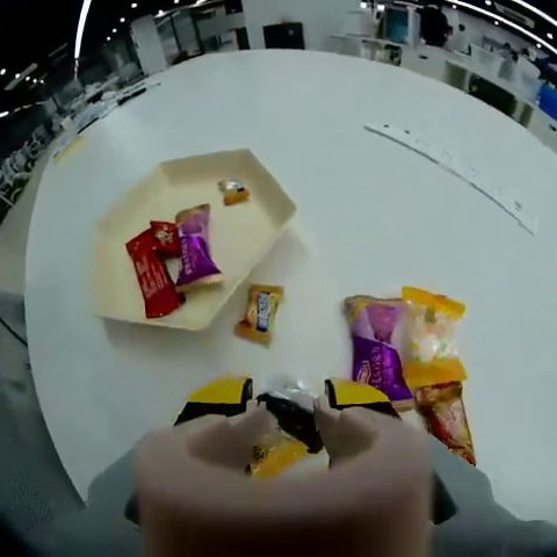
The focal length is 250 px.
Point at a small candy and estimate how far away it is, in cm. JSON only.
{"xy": [263, 298], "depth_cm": 17.5}
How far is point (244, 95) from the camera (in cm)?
42.0
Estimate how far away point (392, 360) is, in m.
0.134
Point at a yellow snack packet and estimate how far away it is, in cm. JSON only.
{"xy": [434, 313], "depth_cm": 14.6}
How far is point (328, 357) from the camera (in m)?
0.157
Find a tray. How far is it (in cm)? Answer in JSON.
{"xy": [243, 231], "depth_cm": 21.1}
